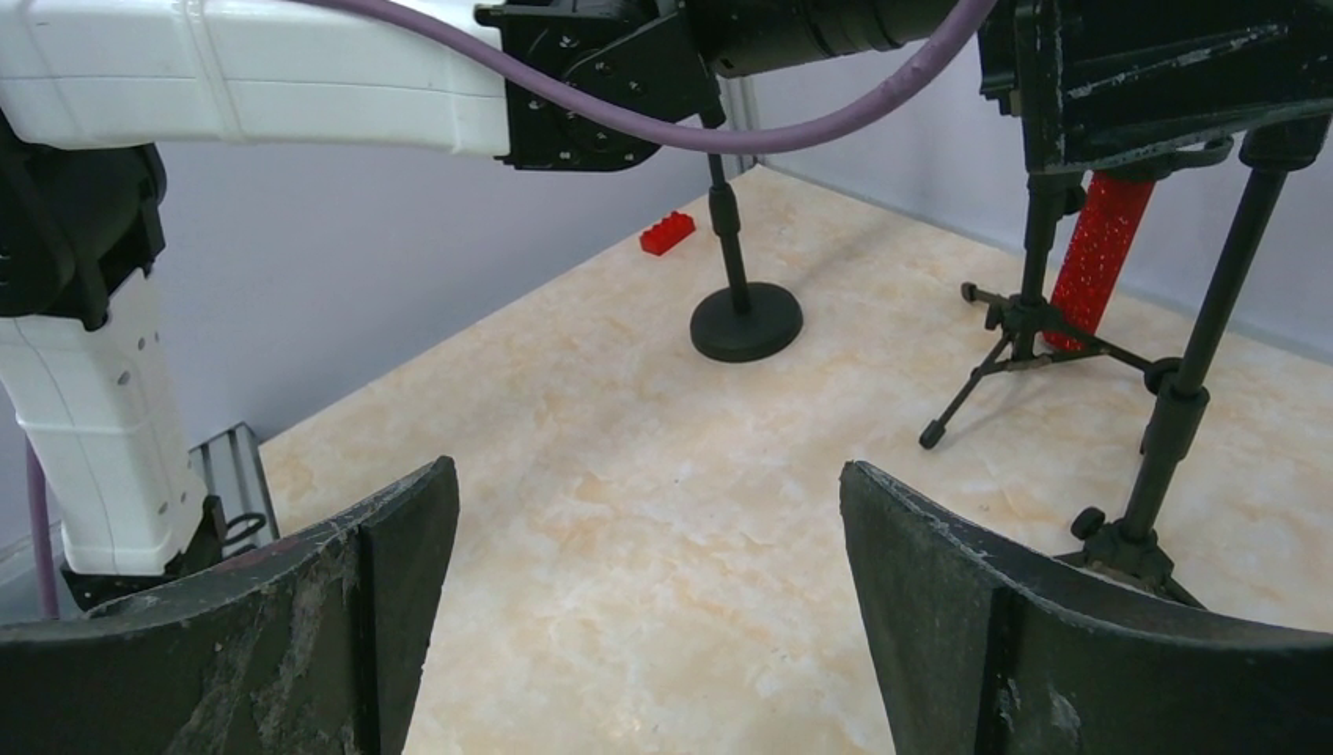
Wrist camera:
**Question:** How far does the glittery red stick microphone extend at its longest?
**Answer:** 11.2 centimetres

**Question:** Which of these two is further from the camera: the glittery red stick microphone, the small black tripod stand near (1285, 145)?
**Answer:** the glittery red stick microphone

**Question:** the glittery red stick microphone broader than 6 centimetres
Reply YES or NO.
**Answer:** NO

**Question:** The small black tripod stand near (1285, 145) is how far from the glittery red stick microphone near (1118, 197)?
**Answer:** 24.3 centimetres

